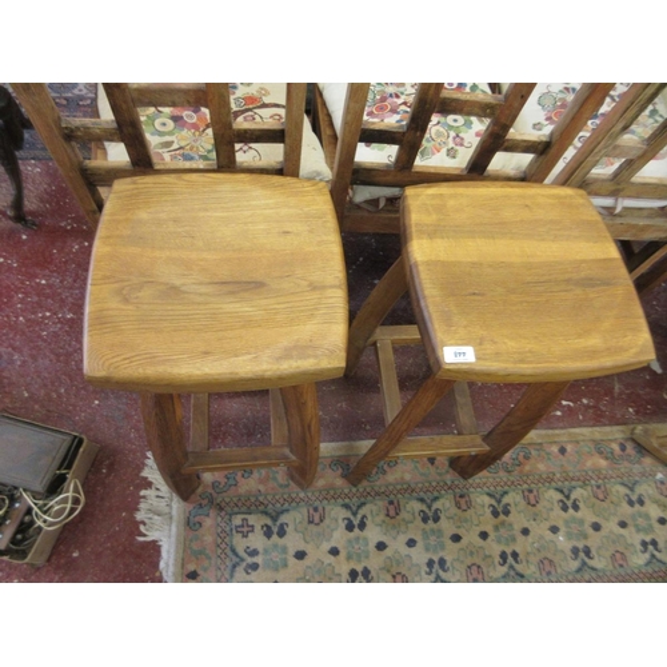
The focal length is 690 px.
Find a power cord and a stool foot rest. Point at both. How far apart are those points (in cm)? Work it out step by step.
Power cord: pixel (58, 506), depth ≈ 160.5 cm
Stool foot rest: pixel (238, 459), depth ≈ 155.7 cm
Offset across the image ≈ 44.0 cm
Depth offset = 160.5 - 155.7 = 4.8 cm
Total distance = √(offset across the image² + depth offset²) = √(44.0² + 4.8²) = 44.3 cm
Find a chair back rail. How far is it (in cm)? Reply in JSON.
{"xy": [139, 144], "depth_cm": 140.3}
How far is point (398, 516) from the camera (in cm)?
175.8
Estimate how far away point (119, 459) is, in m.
1.750
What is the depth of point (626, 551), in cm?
178.7
